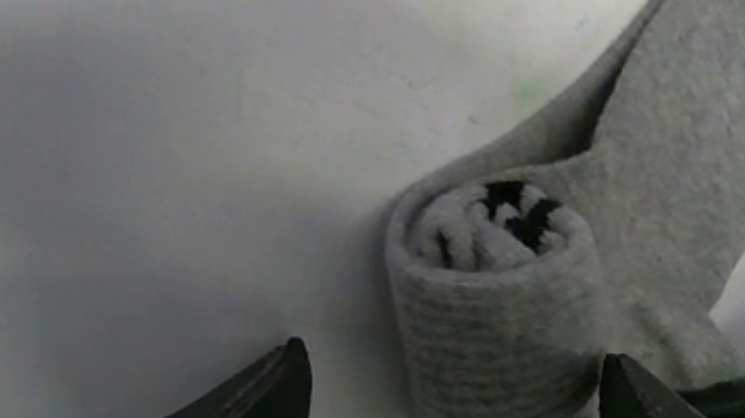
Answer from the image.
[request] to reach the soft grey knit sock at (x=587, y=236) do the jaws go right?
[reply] Yes.
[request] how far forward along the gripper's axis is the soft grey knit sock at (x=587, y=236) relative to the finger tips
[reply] 2.2 centimetres.
